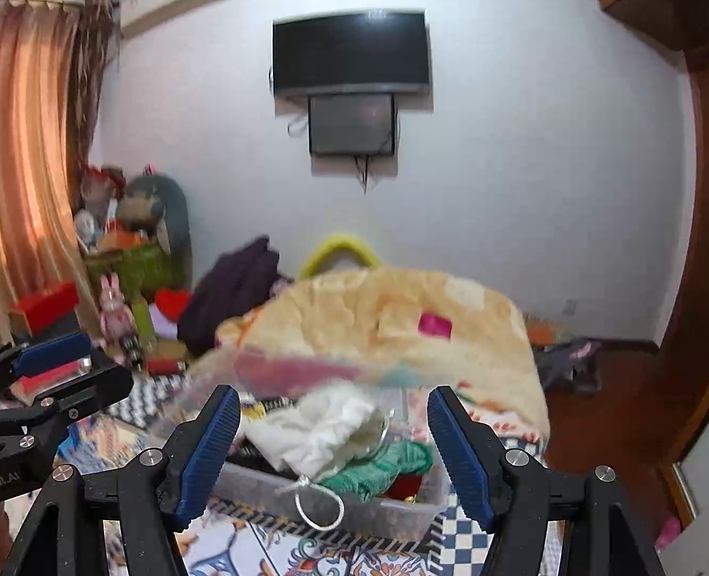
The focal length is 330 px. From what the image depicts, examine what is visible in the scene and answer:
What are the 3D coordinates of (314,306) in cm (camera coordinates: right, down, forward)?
(-10.6, 4.8, 87.0)

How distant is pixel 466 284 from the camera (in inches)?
34.86

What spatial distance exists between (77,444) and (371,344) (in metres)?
0.61

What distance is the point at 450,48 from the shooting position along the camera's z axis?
3.957 feet

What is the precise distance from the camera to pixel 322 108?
1.35 meters

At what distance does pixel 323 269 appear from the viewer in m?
1.70

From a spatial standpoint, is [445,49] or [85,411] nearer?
[85,411]

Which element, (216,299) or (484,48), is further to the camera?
(484,48)

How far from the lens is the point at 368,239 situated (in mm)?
1630

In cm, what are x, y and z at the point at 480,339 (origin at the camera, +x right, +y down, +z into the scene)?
(30.8, 12.1, 74.9)

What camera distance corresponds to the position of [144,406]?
35.7 centimetres

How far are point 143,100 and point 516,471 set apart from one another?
2.27 meters

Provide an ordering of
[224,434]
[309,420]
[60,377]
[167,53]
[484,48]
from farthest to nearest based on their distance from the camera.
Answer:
1. [167,53]
2. [484,48]
3. [60,377]
4. [309,420]
5. [224,434]

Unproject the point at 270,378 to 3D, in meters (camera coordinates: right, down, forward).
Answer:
(-0.101, 0.108, 0.375)

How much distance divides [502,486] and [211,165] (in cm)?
186.7

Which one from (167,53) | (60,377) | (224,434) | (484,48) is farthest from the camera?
(167,53)

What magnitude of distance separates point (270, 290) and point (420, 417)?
2.474 feet

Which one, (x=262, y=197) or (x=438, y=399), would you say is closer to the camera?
(x=438, y=399)

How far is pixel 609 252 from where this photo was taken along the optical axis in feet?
4.65

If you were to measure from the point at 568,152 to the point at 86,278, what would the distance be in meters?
2.61

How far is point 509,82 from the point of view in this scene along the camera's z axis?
3.999 feet

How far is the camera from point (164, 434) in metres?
0.24

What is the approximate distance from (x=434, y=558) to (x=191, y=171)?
6.332ft
